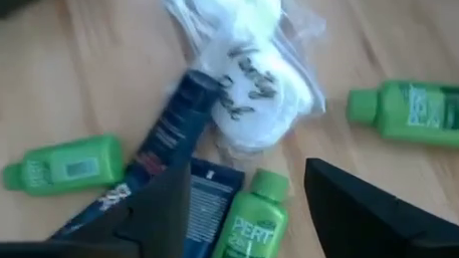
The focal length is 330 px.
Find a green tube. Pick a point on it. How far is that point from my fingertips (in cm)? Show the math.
Where the fingertips would meet: pixel (253, 170), depth ≈ 10.9 cm
Green tube: pixel (442, 114), depth ≈ 18.7 cm
Ahead = object depth - fingertip depth = 18.7 - 10.9 = 7.8 cm
Right of the fingertips ≈ 11.7 cm
Down from the fingertips ≈ -1.9 cm
Straight-line distance = sqrt(ahead^2 + right^2 + down^2) = sqrt(7.8^2 + 11.7^2 + (-1.9)^2) = 14.2 cm
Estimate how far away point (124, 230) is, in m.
0.061
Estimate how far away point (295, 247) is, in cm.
21.7
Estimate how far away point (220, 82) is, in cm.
22.1
